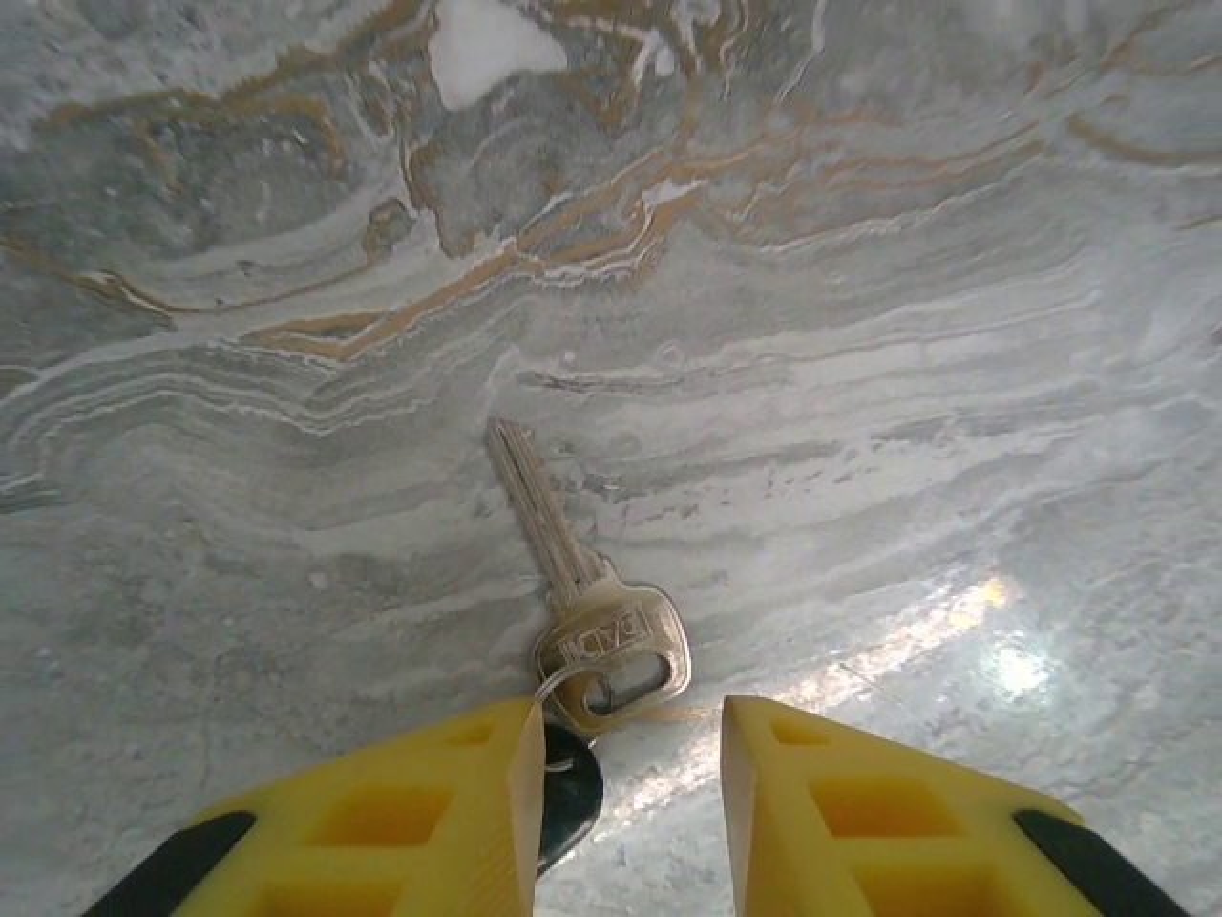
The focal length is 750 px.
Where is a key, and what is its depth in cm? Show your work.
Position in the image: (613, 625)
Edge pixels: (495, 419), (641, 711)
Size in pixels = √((641 − 495)² + (711 − 419)²) = 326 px
Actual size ≈ 5.4 cm
Depth = focal length × actual size ÷ size in pixels = 750 × 5.4 ÷ 326 = 12.4 cm
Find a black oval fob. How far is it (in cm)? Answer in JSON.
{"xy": [575, 774], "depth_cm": 11.9}
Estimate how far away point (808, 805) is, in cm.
6.5
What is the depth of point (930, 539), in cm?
13.3
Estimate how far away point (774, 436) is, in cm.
12.8
